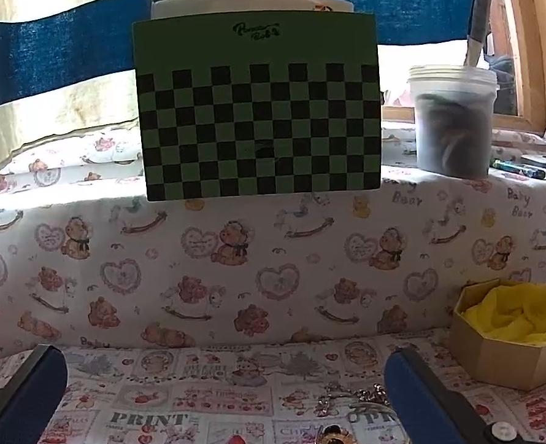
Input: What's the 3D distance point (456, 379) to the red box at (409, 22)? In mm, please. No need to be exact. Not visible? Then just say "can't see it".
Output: can't see it
